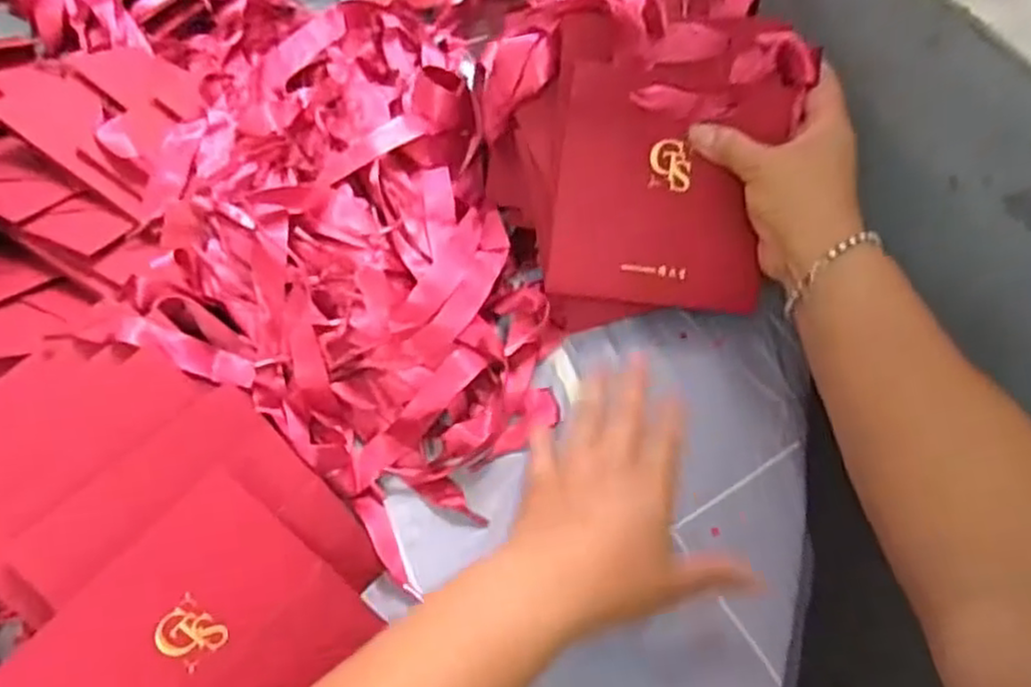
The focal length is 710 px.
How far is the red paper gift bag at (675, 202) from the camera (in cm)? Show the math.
Endpoints: (603, 15), (603, 320)
Actual span: about 19.5 cm
Span in pixels = 320 - 15 = 305 px
Distance = focal length * actual span / span in pixels = 710 * 19.5 / 305 = 45.4 cm
